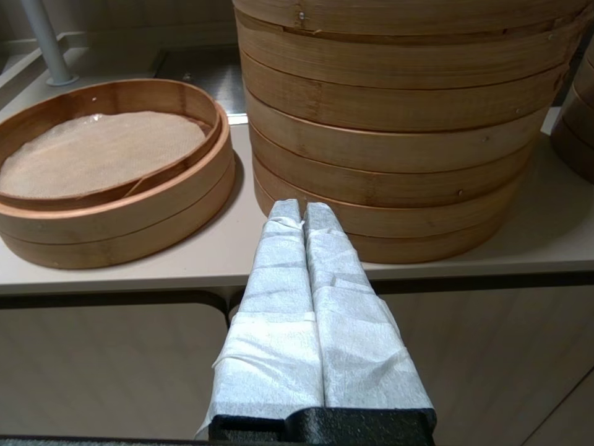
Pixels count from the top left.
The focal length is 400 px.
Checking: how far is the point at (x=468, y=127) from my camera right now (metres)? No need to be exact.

approximately 0.28 metres

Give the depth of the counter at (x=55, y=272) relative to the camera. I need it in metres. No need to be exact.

approximately 0.36 metres

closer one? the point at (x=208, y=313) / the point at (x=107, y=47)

the point at (x=208, y=313)

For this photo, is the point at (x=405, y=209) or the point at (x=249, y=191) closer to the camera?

the point at (x=405, y=209)

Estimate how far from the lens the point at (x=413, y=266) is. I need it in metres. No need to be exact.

approximately 0.36 metres

